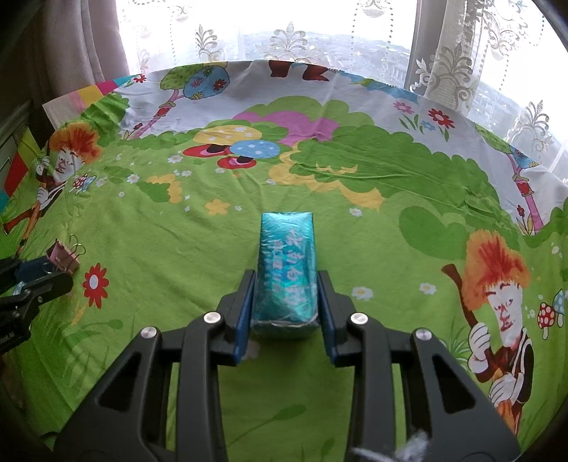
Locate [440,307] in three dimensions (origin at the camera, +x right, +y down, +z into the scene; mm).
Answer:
(101, 56, 110)

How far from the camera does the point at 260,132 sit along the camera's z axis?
246mm

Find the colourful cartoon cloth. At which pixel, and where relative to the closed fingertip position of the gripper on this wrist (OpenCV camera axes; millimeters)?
(212, 231), offset (-55, -30, 22)

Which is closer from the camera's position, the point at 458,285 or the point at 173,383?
the point at 173,383

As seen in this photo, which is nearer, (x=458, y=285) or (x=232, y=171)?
(x=458, y=285)

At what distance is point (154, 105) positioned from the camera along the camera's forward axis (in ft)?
1.023

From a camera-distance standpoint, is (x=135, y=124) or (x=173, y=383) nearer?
(x=173, y=383)

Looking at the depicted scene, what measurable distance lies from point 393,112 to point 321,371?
0.954 feet

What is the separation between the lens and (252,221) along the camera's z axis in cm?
15.7

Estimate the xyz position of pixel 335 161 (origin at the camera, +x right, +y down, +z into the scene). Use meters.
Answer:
(0.047, -0.059, 0.205)

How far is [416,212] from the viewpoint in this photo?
0.163 m

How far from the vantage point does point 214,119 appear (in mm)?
278

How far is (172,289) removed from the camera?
12.1cm

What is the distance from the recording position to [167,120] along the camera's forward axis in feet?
0.945

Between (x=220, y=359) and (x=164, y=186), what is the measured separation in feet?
0.577

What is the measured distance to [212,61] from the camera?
0.321 metres

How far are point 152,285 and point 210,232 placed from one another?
5.8 cm

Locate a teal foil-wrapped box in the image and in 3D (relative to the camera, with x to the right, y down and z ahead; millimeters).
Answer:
(287, 269), at (0, 22, 102)

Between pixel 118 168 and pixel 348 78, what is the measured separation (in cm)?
34.6
